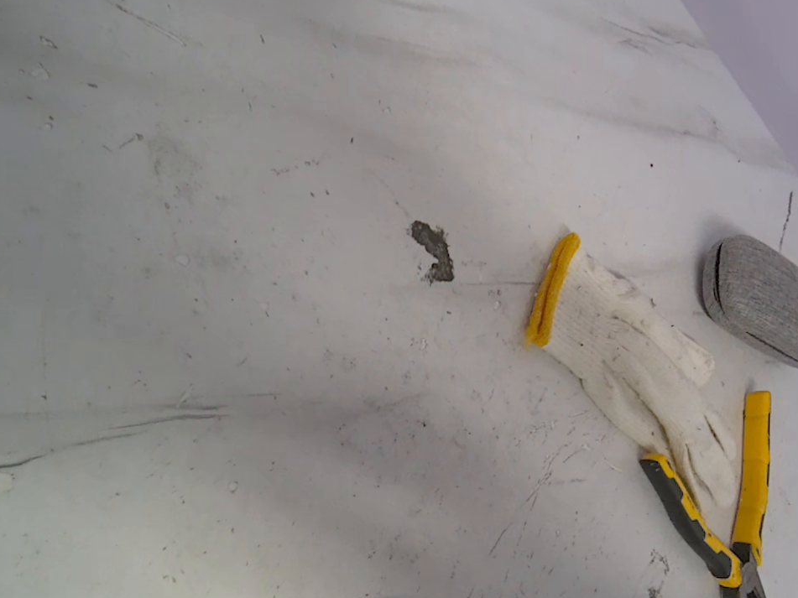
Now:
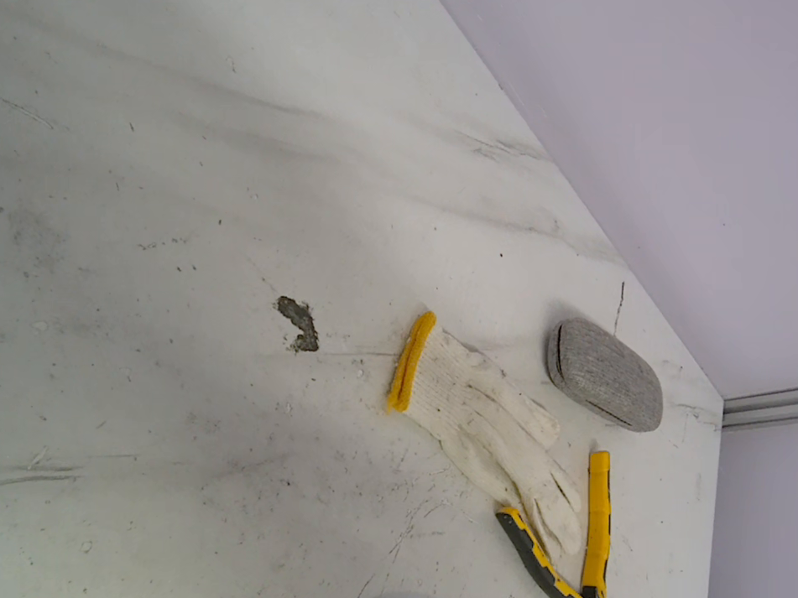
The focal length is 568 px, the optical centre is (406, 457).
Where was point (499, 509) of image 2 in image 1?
[644, 455]
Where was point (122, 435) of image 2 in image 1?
[262, 373]
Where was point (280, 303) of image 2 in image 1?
[414, 228]
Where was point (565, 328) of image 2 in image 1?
[726, 247]
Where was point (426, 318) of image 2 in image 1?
[568, 241]
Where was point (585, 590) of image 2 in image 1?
[737, 546]
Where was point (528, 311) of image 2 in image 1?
[680, 230]
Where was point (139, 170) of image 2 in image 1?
[271, 87]
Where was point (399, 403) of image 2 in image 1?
[538, 338]
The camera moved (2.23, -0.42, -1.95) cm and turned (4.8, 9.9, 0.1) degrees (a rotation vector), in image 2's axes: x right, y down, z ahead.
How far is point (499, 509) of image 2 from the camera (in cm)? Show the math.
Same point in image 1: (644, 455)
Lens distortion: small
Corrected for the turn = (644, 455) rotated by (-4.8, -9.9, -0.1) degrees = (536, 501)
Parallax in x = 536 - 499 = 37 px
Pixels from centre = 536 - 406 = 130 px
Depth = (focal length * move right - pixels from centre * move ahead) / parallax = (568 * 2.23 - 130 * (-1.95)) / 37 = (1266.64 - (-253.5)) / 37 = 1520.14 / 37 = 41.1 cm
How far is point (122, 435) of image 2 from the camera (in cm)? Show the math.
Same point in image 1: (262, 373)
Lens distortion: small
Corrected for the turn = (262, 373) rotated by (-4.8, -9.9, -0.1) degrees = (153, 418)
Parallax in x = 153 - 122 = 31 px
Pixels from centre = 153 - 406 = -253 px
Depth = (focal length * move right - pixels from centre * move ahead) / parallax = (568 * 2.23 - (-253) * (-1.95)) / 31 = (1266.64 - 493.35) / 31 = 773.29 / 31 = 24.9 cm
